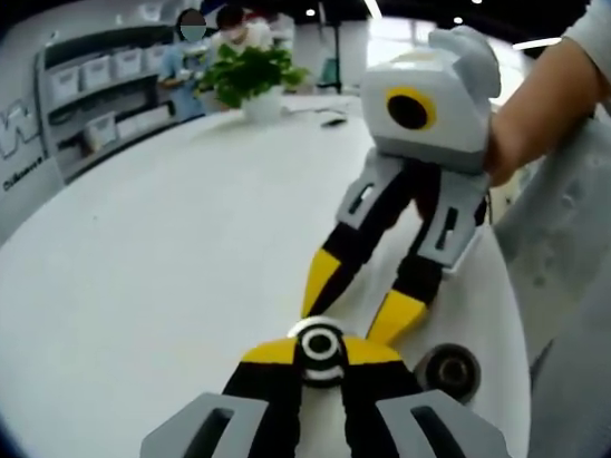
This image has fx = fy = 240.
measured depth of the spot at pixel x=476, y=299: 151 mm
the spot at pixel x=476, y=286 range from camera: 161 mm
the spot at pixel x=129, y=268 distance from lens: 201 mm
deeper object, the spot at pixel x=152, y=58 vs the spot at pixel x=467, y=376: the spot at pixel x=152, y=58
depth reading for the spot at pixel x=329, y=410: 103 mm
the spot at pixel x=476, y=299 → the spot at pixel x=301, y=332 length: 144 mm
